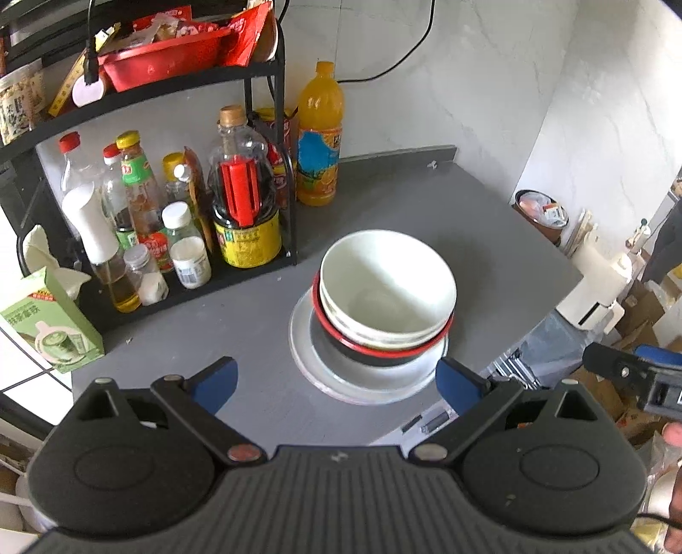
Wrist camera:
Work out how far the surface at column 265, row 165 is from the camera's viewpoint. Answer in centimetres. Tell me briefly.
Somewhere near 41.0 centimetres.
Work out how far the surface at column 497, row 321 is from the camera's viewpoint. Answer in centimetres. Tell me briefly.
Somewhere near 49.4 centimetres.
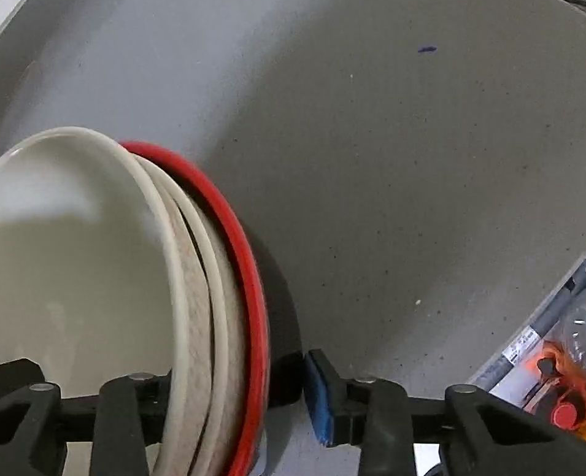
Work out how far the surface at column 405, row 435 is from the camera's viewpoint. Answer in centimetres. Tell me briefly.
Somewhere near 7.3 centimetres.
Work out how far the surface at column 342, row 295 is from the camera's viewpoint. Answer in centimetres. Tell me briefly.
Somewhere near 19.8 centimetres.
